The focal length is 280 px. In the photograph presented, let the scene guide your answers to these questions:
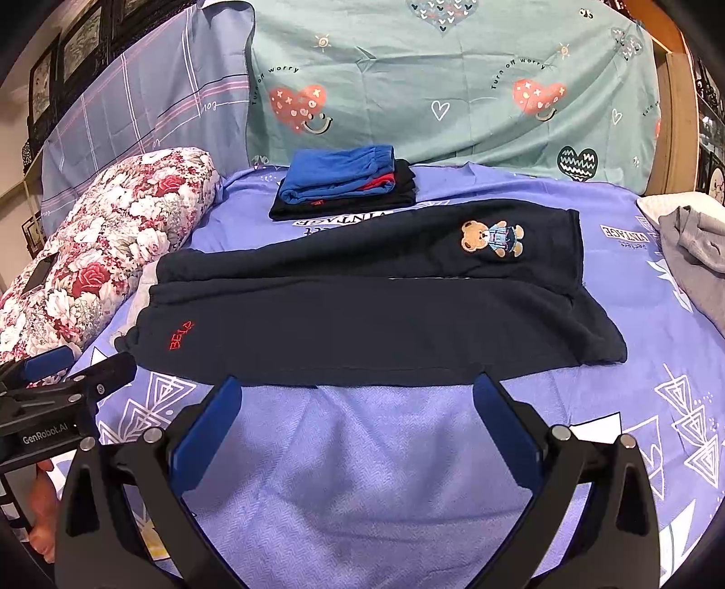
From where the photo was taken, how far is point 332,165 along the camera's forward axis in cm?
49.4

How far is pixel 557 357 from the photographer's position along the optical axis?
0.740 ft

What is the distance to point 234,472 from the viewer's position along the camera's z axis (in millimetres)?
176

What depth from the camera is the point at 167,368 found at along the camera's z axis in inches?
10.52

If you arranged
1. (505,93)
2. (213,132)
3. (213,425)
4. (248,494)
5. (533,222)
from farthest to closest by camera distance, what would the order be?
(213,132) > (505,93) > (533,222) > (248,494) > (213,425)

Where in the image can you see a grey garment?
(693, 258)

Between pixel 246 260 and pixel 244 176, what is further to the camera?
pixel 244 176

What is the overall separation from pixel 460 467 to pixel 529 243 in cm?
26.6

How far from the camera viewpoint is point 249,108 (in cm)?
52.8

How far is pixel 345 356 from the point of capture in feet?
0.863

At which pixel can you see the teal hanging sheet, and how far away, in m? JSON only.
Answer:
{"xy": [453, 86], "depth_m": 0.471}

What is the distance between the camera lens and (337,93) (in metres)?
0.518

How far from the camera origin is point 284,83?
0.503 metres

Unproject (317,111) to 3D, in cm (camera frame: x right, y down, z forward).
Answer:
(-9.9, -43.8, 55.2)

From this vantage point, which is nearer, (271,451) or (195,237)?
(271,451)

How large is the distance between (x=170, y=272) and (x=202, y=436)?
15.25 inches

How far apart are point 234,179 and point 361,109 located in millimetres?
357

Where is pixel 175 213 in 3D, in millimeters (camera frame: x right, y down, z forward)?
(-382, -173, 472)

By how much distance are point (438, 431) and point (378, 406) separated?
0.179 ft
